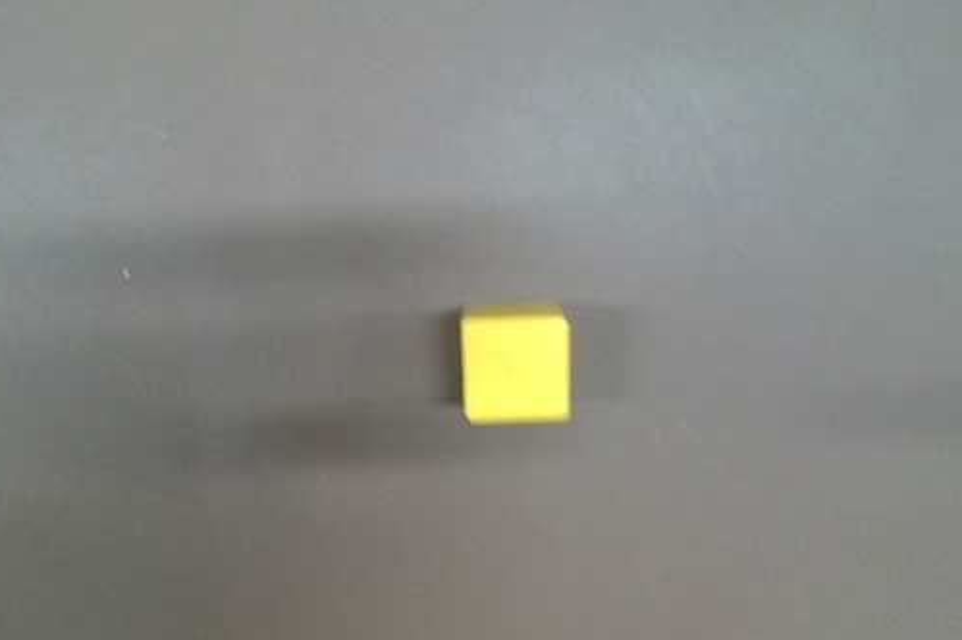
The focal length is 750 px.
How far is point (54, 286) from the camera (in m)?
0.397
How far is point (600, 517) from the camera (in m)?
0.425
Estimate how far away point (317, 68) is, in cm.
36.6
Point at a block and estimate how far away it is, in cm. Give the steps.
Location: (515, 365)
Edge pixels: (515, 305), (518, 422)
Size in the image = √((518 − 515)² + (422 − 305)²) = 117 px
Actual size ≈ 5.9 cm
Distance = focal length × actual size ÷ size in the image = 750 × 5.9 ÷ 117 = 37.8 cm
